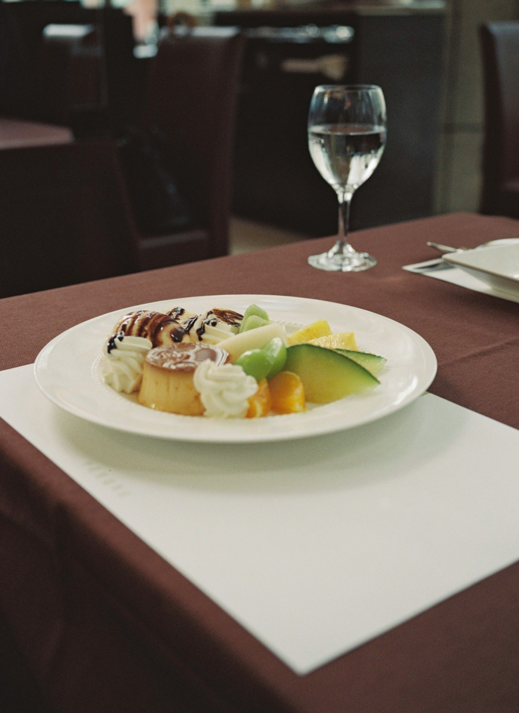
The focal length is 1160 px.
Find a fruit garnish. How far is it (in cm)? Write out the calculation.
Position in the image: (327, 373)
Edges: (287, 358), (371, 388)
Size in pixels = sqrt((371 - 287)**2 + (388 - 358)**2) = 89 px
Actual size ~ 5.7 cm
Depth = focal length * actual size / size in pixels = 1160 * 5.7 / 89 = 74.3 cm
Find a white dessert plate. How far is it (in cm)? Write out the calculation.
Position in the image: (122, 411)
Edges: (37, 383), (433, 366)
Size in pixels = sqrt((433 - 37)**2 + (383 - 366)**2) = 396 px
Actual size ~ 25.4 cm
Depth = focal length * actual size / size in pixels = 1160 * 25.4 / 396 = 74.4 cm
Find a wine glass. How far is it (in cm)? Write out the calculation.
Position in the image: (346, 157)
Edges: (342, 271), (349, 85)
Size in pixels = sqrt((349 - 342)**2 + (271 - 85)**2) = 186 px
Actual size ~ 17.5 cm
Depth = focal length * actual size / size in pixels = 1160 * 17.5 / 186 = 109.1 cm
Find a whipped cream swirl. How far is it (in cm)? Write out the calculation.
Position in the image: (224, 389)
Edges: (195, 368), (248, 408)
Size in pixels = sqrt((248 - 195)**2 + (408 - 368)**2) = 66 px
Actual size ~ 3.9 cm
Depth = focal length * actual size / size in pixels = 1160 * 3.9 / 66 = 68.5 cm
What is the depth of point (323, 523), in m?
0.636
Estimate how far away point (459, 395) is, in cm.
79.2
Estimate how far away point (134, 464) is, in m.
0.691
